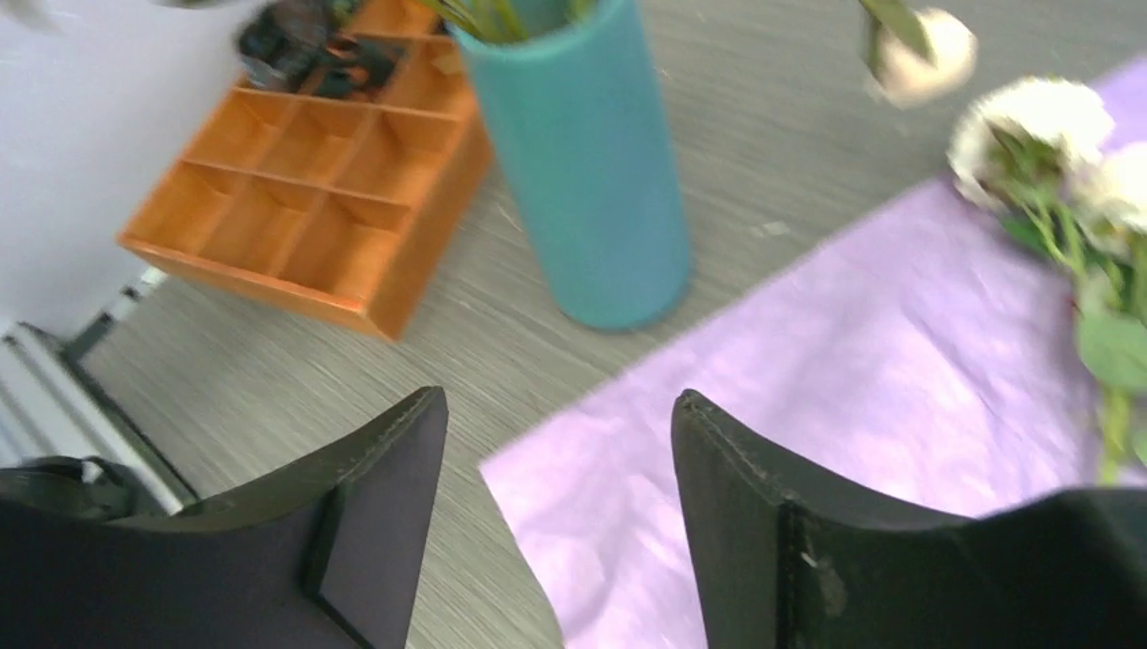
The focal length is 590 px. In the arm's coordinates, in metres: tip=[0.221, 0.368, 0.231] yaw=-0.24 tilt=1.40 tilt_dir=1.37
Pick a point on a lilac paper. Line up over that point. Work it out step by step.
Lilac paper: at (890, 358)
Going straight down, the gripper lands at: (648, 545)
Error right in the image ≈ 0.148 m
Error up in the image ≈ 0.096 m
Image right, in the arm's axes = (cos(yaw), sin(yaw)) = (cos(-0.24), sin(-0.24)) = (0.971, -0.238)
Image up, in the arm's axes = (-sin(yaw), cos(yaw)) = (0.238, 0.971)
Move = error right × image right + error up × image up = 0.148 × (0.971, -0.238) + 0.096 × (0.238, 0.971) = (0.167, 0.058) m
Target = tip + move = (0.221, 0.368) + (0.167, 0.058) = (0.388, 0.426) m
Distance to move = √(0.167² + 0.058²) = 0.177 m
Lined up already (within 0.02 m)? 0.177 ≥ 0.02, so no
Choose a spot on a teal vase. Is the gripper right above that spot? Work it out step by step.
Teal vase: at (567, 91)
Going straight down, the gripper lands at: (648, 545)
Error right in the image ≈ 0.001 m
Error up in the image ≈ 0.133 m
Image right, in the arm's axes = (cos(yaw), sin(yaw)) = (cos(-0.24), sin(-0.24)) = (0.971, -0.238)
Image up, in the arm's axes = (-sin(yaw), cos(yaw)) = (0.238, 0.971)
Move = error right × image right + error up × image up = 0.001 × (0.971, -0.238) + 0.133 × (0.238, 0.971) = (0.033, 0.129) m
Target = tip + move = (0.221, 0.368) + (0.033, 0.129) = (0.254, 0.497) m
Distance to move = √(0.033² + 0.129²) = 0.133 m
Lined up (within 0.02 m)? 0.133 ≥ 0.02, so no
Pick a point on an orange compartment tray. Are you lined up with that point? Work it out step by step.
Orange compartment tray: at (384, 162)
Going straight down, the gripper lands at: (648, 545)
Error right in the image ≈ -0.194 m
Error up in the image ≈ 0.310 m
Image right, in the arm's axes = (cos(yaw), sin(yaw)) = (cos(-0.24), sin(-0.24)) = (0.971, -0.238)
Image up, in the arm's axes = (-sin(yaw), cos(yaw)) = (0.238, 0.971)
Move = error right × image right + error up × image up = -0.194 × (0.971, -0.238) + 0.310 × (0.238, 0.971) = (-0.115, 0.347) m
Target = tip + move = (0.221, 0.368) + (-0.115, 0.347) = (0.106, 0.715) m
Distance to move = √((-0.115)² + 0.347²) = 0.366 m
Lined up (within 0.02 m)? 0.366 ≥ 0.02, so no
